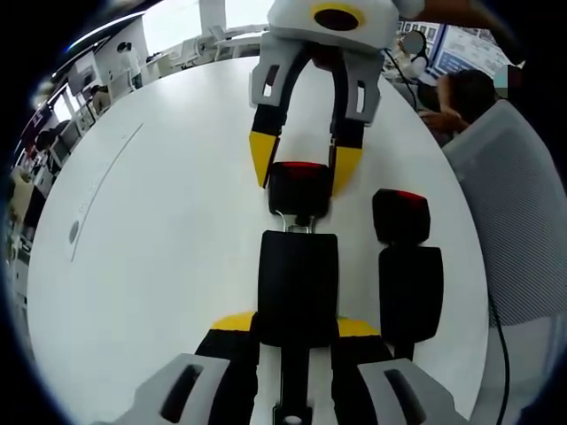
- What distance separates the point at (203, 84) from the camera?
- approximately 0.308 metres
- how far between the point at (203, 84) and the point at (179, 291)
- approximately 0.440 metres
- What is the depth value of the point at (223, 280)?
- approximately 0.137 metres
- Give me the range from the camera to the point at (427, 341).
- approximately 0.114 metres
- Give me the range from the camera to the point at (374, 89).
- approximately 0.108 metres
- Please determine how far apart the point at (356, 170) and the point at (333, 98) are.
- approximately 0.176 metres
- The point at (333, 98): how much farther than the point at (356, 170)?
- approximately 0.075 metres
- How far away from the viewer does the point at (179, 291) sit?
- approximately 0.130 metres
